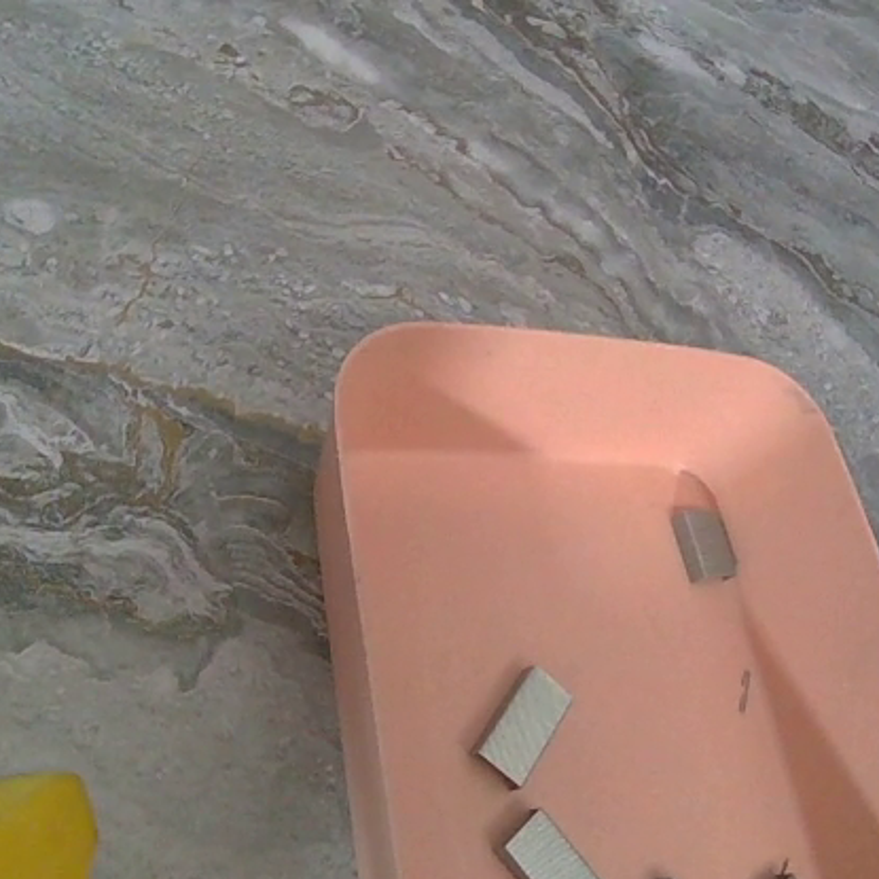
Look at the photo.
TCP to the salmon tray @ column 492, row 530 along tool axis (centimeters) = 11.5
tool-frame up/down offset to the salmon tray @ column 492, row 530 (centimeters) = down by 2.2
